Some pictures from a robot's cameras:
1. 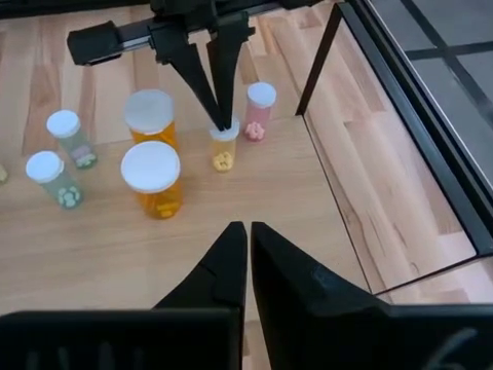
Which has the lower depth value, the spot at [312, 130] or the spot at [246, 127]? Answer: The spot at [246, 127]
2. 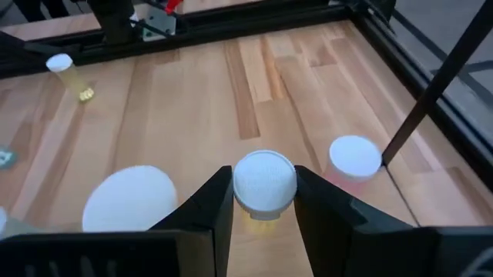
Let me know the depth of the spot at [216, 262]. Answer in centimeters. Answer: 6.8 centimetres
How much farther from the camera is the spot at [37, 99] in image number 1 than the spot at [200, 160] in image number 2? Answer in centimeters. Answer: 14.7 centimetres
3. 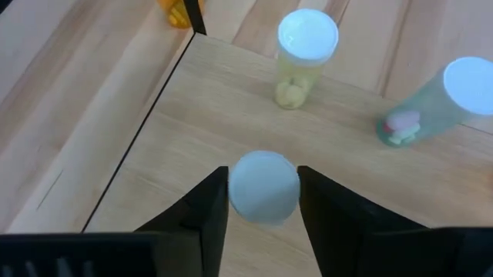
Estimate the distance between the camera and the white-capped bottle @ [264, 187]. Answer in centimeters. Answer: 9.2 centimetres
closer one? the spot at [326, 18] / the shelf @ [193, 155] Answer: The spot at [326, 18]
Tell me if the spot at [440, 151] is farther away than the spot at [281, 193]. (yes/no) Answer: Yes
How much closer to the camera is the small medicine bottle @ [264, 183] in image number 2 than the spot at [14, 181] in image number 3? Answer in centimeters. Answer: 10.6 centimetres
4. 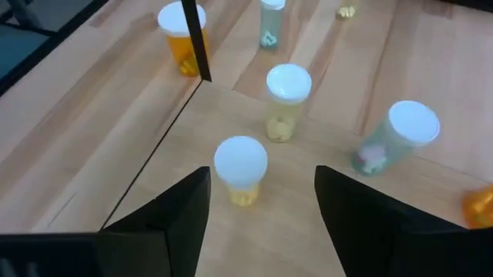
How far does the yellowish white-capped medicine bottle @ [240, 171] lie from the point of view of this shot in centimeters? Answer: 12.1 centimetres
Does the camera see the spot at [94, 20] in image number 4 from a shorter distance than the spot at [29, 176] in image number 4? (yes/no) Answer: No
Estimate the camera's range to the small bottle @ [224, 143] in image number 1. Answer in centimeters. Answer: 29.0 centimetres
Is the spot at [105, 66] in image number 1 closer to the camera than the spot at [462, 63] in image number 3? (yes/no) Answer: No
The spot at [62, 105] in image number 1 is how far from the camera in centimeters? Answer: 41.1 centimetres
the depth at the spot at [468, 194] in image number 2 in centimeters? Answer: 21.7 centimetres
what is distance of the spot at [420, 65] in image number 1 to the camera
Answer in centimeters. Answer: 168.6 centimetres
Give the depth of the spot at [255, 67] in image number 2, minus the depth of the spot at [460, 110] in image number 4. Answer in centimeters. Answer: 9.0 centimetres
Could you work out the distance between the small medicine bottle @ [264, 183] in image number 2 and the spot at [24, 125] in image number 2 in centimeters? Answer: 37.6 centimetres
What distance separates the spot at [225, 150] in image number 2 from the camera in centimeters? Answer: 27.0 centimetres
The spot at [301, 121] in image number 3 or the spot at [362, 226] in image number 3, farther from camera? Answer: The spot at [301, 121] in image number 3
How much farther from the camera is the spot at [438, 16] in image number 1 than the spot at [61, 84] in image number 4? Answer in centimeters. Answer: 159.6 centimetres
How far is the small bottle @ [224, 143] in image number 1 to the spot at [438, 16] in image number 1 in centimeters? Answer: 210.6 centimetres
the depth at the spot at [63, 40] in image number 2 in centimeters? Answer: 40.4 centimetres
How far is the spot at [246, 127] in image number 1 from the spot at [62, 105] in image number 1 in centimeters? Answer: 24.9 centimetres
